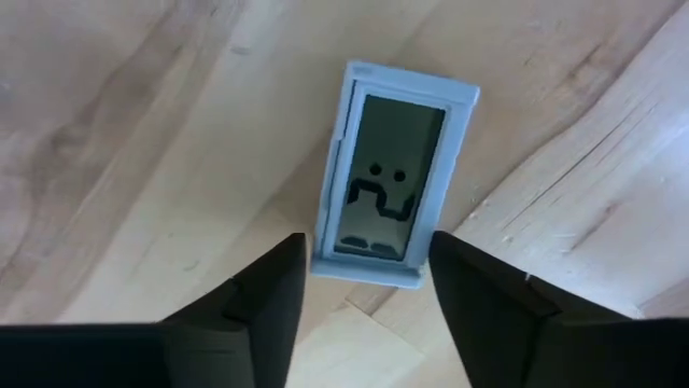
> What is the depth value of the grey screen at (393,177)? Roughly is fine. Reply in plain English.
Its depth is about 0.10 m.
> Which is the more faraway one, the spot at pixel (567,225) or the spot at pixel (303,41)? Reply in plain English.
The spot at pixel (567,225) is further away.
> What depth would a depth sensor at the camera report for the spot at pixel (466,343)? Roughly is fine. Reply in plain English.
Approximately 0.08 m.
